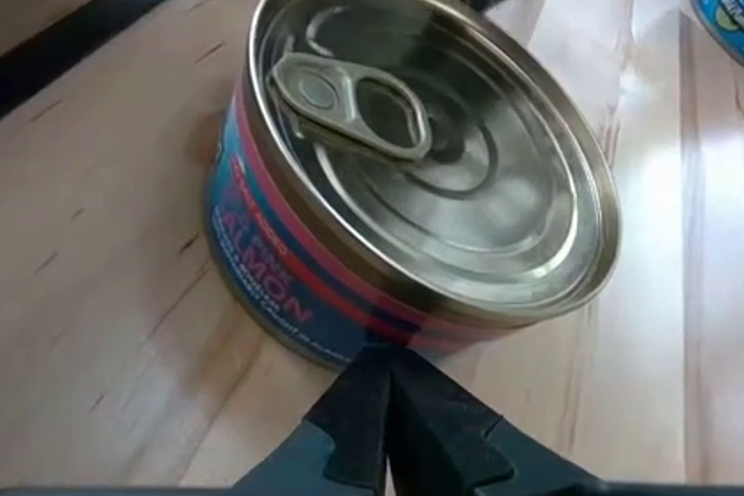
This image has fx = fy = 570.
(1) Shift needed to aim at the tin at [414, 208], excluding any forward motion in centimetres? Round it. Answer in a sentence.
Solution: For a straight-on approach to the tin at [414, 208], shift the end effector 0 centimetres to the right and 3 centimetres up.
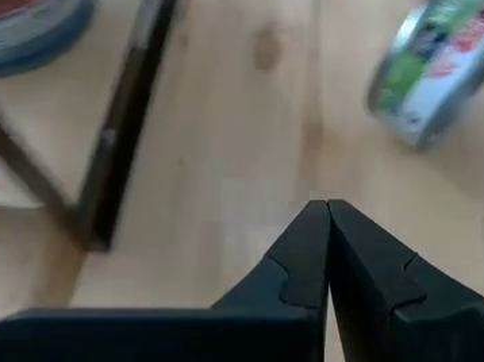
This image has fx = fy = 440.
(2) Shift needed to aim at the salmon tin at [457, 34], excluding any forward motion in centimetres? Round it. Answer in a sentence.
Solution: For a straight-on approach to the salmon tin at [457, 34], shift the end effector 6 centimetres to the right and 4 centimetres up.
